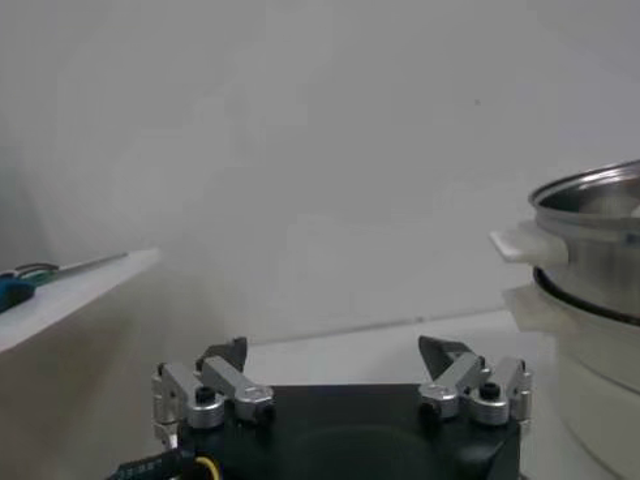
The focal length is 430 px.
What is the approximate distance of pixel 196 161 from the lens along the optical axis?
27.74 inches

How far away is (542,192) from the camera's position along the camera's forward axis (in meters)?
0.419

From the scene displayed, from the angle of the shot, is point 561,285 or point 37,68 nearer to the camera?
point 561,285

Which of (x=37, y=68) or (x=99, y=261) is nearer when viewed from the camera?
(x=99, y=261)

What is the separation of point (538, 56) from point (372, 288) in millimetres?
419

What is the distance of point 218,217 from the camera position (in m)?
0.719

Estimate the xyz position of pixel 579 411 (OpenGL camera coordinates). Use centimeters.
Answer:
(21.8, -14.4, -35.9)

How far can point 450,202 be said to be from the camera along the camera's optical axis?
26.25 inches

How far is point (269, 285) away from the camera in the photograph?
732mm

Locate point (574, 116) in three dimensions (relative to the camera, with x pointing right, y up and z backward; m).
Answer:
(0.366, 0.177, -0.620)

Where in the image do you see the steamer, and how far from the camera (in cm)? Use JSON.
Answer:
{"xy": [634, 261], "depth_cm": 27.2}

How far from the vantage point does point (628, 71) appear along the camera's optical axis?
0.599m

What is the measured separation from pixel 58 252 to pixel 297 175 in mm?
472

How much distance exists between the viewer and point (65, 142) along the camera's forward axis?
2.390ft

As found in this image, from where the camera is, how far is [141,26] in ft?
2.205

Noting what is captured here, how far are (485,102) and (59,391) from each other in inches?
37.09

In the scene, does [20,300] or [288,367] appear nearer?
[20,300]

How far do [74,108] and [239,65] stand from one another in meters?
0.298
